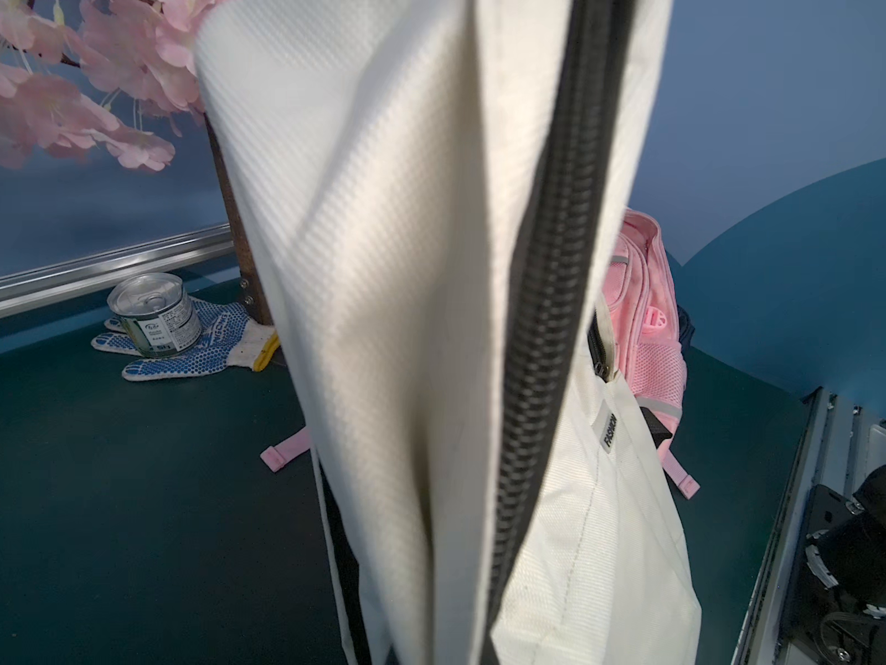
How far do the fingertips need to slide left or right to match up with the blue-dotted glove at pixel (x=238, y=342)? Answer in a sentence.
To be in line with the blue-dotted glove at pixel (x=238, y=342), the fingertips should slide 23.8 cm to the left.
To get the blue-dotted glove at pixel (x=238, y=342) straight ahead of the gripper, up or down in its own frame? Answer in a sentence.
To aim directly at the blue-dotted glove at pixel (x=238, y=342), the end effector must shift, in its own frame, down.
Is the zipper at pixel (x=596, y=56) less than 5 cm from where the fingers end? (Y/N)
N.
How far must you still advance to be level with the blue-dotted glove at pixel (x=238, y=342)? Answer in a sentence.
For the fingertips to be even with the blue-dotted glove at pixel (x=238, y=342), the arm must advance 33.2 cm.
